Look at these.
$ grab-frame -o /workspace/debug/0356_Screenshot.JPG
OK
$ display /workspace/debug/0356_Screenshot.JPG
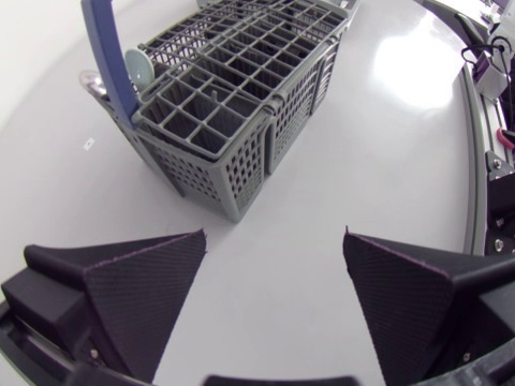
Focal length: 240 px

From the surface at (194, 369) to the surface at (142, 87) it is 24.4 cm.
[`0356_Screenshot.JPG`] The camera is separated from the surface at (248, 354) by 18.7 cm.
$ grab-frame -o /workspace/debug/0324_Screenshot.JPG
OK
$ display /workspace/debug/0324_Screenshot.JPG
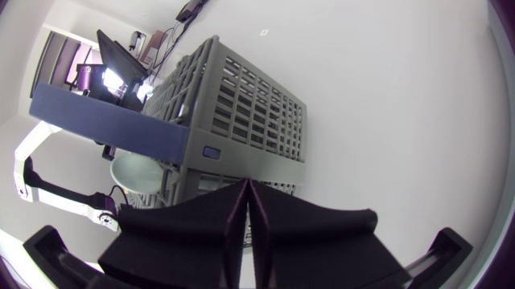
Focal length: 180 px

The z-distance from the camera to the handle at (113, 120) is 7.3 cm.
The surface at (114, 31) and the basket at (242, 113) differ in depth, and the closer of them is the basket at (242, 113).
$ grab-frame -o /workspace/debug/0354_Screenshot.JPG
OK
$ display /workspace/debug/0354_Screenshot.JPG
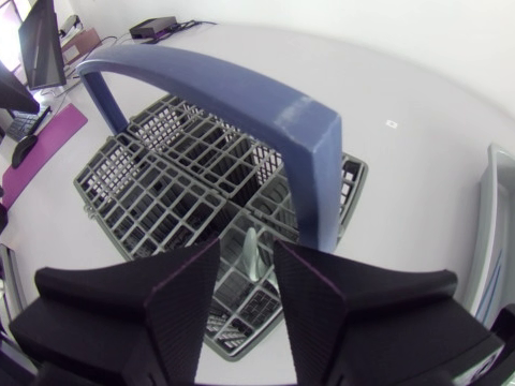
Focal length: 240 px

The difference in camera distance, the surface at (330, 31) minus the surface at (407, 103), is 16.5 cm.
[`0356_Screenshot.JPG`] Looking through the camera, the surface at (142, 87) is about 15.3 cm away.
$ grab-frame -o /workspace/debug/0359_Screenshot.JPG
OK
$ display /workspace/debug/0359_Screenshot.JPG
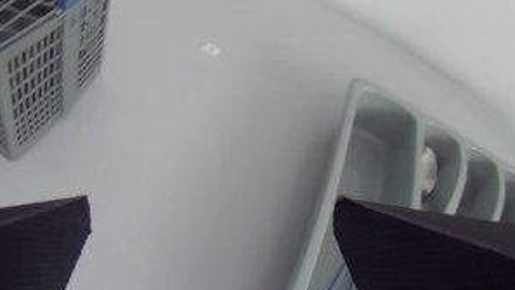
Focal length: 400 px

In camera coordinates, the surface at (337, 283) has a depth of 31.5 cm.
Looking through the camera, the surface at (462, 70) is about 63.7 cm away.
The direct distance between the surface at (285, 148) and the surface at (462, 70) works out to 44.0 cm.
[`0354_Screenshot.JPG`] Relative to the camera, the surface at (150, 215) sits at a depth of 15.6 cm.
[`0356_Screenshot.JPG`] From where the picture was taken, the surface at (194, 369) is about 18.0 cm away.
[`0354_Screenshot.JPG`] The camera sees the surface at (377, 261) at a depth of 23.0 cm.
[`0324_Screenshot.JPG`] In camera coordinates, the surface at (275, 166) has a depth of 13.3 cm.
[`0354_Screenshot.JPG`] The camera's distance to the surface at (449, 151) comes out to 28.9 cm.
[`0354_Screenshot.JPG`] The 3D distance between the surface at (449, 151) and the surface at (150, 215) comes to 40.2 cm.
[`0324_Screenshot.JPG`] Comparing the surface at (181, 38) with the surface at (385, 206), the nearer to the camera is the surface at (385, 206).
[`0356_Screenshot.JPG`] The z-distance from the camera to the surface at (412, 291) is 4.9 cm.
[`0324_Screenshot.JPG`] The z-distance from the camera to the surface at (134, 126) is 7.8 cm.
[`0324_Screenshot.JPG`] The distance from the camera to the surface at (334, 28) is 19.3 cm.
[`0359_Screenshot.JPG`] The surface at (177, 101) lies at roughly 38.6 cm from the camera.
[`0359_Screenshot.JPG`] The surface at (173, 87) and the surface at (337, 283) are 24.7 cm apart.
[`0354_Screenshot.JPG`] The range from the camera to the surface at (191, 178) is 16.6 cm.
